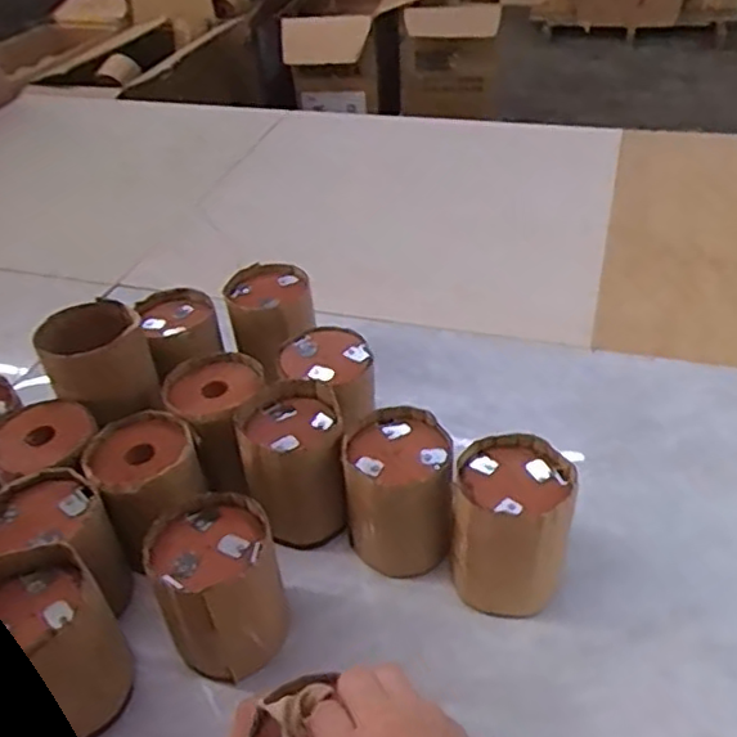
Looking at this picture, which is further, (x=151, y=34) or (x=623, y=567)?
(x=151, y=34)

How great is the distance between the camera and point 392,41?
197.8 centimetres

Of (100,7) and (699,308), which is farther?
(100,7)

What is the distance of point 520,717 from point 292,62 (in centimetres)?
199.7

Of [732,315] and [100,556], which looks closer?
[100,556]

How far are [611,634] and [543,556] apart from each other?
0.300 feet

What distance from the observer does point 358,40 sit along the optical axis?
214.8 centimetres

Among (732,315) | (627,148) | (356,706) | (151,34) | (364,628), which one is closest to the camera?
(356,706)

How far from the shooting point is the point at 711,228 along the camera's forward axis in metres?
0.966

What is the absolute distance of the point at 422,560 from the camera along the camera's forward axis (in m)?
0.601

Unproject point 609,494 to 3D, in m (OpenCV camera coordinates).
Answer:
(0.206, 0.108, 0.643)

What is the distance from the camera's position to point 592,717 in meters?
0.510

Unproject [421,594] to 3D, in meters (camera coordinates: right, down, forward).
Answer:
(0.041, 0.177, 0.586)

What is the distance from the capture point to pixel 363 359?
666 mm

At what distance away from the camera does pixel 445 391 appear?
77.5 centimetres

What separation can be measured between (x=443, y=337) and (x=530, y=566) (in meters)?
0.354

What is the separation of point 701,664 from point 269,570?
0.315 metres

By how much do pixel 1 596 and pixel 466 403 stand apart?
44.6 cm

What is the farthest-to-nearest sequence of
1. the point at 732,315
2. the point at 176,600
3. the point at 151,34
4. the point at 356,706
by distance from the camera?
the point at 151,34 > the point at 732,315 > the point at 176,600 > the point at 356,706

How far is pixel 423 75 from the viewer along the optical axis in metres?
2.024

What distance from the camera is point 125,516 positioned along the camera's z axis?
0.572m

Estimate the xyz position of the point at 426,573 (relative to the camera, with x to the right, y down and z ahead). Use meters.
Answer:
(0.047, 0.166, 0.607)

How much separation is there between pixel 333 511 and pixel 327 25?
176.7 cm
